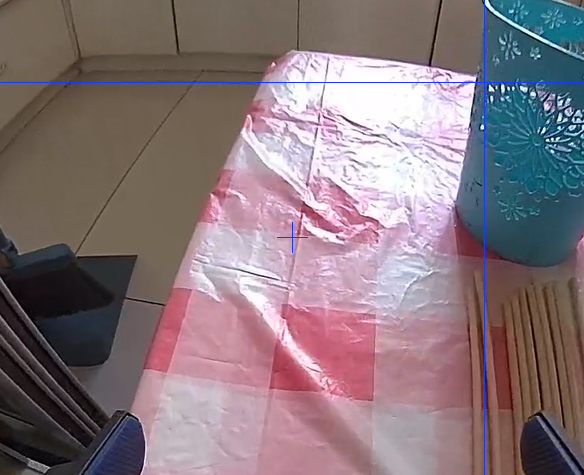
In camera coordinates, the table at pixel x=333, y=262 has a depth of 30cm.
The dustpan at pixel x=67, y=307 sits 63cm from the camera.
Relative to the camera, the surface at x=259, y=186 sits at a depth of 35cm.
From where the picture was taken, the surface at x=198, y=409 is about 23cm away.
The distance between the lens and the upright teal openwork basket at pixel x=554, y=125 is 22cm.
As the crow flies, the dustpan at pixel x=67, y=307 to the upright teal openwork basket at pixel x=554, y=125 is 65cm.
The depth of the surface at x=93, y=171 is 107cm.
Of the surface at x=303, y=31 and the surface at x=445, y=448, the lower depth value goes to the surface at x=445, y=448.
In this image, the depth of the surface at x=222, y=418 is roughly 22cm.
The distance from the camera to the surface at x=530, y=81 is 21cm.
